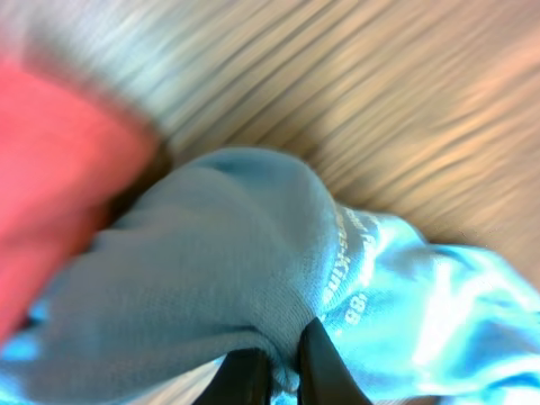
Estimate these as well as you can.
which way to nudge the arm for the red cloth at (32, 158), left or right
Tell me briefly.

Left, that's it.

Give the up/down error between the gripper's forward axis and the red cloth, measured in the wrist camera view. Tell me briefly.

Looks like 0.023 meters up.

